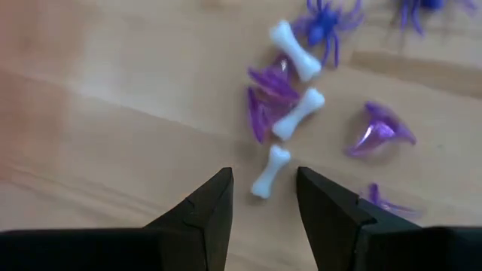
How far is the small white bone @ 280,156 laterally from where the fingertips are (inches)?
0.2 in right
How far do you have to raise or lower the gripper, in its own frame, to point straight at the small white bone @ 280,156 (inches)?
0.3 in up
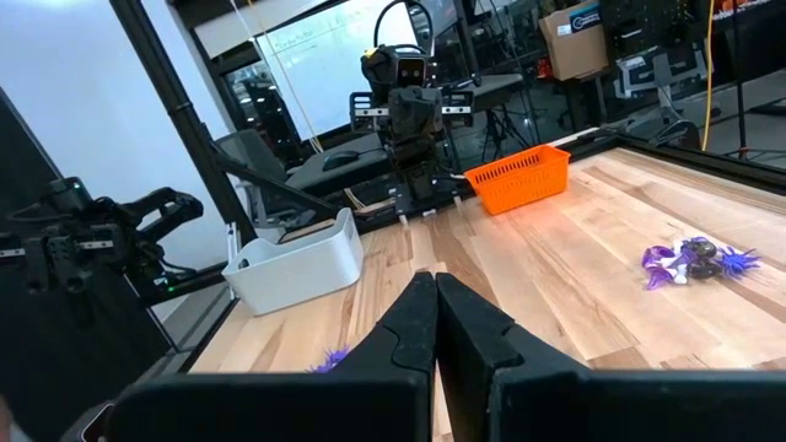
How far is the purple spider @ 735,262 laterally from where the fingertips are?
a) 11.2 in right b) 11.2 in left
a) 11.2 in right
